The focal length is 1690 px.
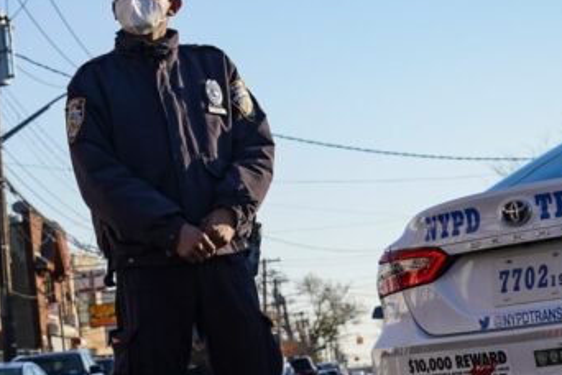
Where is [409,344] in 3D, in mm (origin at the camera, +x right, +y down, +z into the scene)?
(489, 597, 6454)

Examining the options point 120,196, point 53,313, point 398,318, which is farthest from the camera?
point 53,313

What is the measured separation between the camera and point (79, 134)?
18.7 ft

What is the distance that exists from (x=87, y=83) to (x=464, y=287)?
1.64 meters

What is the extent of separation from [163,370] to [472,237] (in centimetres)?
137

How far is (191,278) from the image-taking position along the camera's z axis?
18.7 feet

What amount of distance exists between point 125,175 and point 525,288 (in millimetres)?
1581

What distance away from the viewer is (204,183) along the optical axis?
5757 mm

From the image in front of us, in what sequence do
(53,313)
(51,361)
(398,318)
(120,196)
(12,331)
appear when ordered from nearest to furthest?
1. (120,196)
2. (398,318)
3. (51,361)
4. (12,331)
5. (53,313)

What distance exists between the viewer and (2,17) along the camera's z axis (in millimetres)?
38493

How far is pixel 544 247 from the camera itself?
6177mm

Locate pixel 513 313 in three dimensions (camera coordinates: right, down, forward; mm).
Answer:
(844, 458, 6208)

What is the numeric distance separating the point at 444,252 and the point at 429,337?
33 centimetres

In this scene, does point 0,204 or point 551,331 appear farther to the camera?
point 0,204

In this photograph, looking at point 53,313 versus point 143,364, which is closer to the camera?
point 143,364

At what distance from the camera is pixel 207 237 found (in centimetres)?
554

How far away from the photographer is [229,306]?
5.71 meters

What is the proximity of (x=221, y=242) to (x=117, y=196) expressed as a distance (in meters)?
0.38

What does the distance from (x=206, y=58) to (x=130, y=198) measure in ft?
2.16

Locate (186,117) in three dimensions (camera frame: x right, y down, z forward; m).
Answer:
(-0.32, -0.24, 5.80)

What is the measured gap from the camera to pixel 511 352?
243 inches

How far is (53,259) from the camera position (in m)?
72.6

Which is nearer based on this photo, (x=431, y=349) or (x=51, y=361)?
(x=431, y=349)
